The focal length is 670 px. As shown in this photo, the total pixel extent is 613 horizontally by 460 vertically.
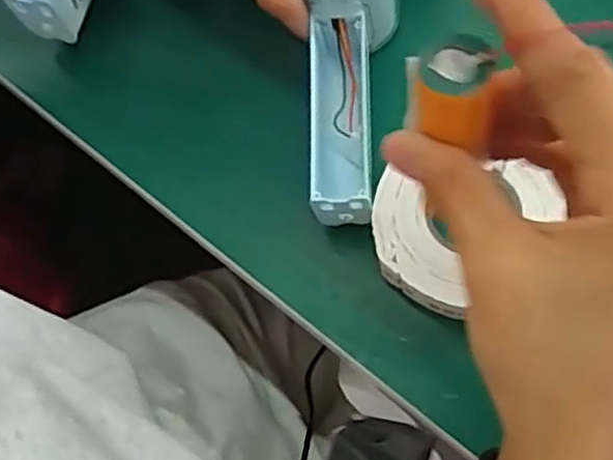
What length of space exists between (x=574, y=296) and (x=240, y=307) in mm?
374

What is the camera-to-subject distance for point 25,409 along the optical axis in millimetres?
244

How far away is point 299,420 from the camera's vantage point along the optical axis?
0.46m

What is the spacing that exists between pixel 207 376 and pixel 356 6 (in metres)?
0.25

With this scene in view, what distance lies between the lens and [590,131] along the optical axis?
6.15 inches

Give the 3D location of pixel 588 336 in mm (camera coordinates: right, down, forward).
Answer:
(70, 26, 155)

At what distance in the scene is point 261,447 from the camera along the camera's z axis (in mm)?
402

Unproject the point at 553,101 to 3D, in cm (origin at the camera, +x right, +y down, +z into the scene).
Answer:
(6.1, -3.2, 16.0)

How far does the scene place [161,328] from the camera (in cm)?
47.5

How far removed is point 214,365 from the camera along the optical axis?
0.45 metres

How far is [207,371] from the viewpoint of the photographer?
1.464 feet

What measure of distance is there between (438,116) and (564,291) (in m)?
0.06

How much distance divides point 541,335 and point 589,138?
1.99 inches

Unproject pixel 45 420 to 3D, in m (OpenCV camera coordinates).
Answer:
(-0.085, 0.066, 0.245)

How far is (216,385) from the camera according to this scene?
1.433ft

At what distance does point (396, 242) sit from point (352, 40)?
0.340 ft

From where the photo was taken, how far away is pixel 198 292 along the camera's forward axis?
0.52 metres
